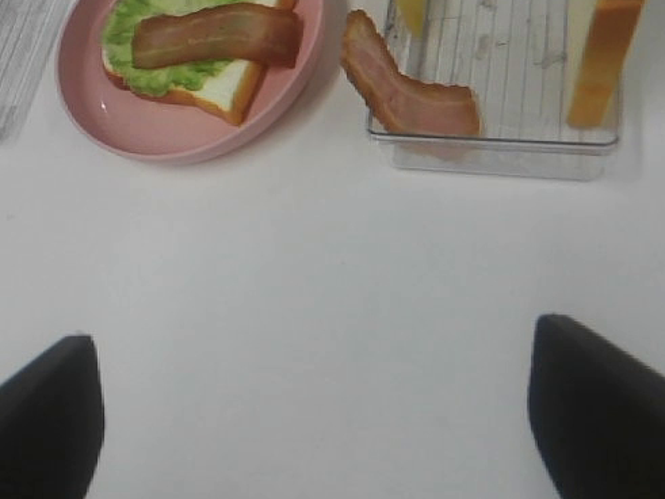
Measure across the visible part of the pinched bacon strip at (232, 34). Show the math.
Physical span ≈ 12.0 cm
Edge pixels: (134, 36), (301, 34)
Apparent span = √((301 - 134)² + (36 - 34)²) = 167 px
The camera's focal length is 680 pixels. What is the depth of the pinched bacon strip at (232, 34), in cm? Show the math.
Depth = focal length × physical span / apparent span = 680 × 12.0 / 167 = 48.9 cm
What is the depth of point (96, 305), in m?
0.439
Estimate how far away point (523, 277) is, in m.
0.373
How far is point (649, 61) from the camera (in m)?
0.406
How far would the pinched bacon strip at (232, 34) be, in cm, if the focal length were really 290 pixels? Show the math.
Depth = focal length × physical span / apparent span = 290 × 12.0 / 167 = 20.8 cm
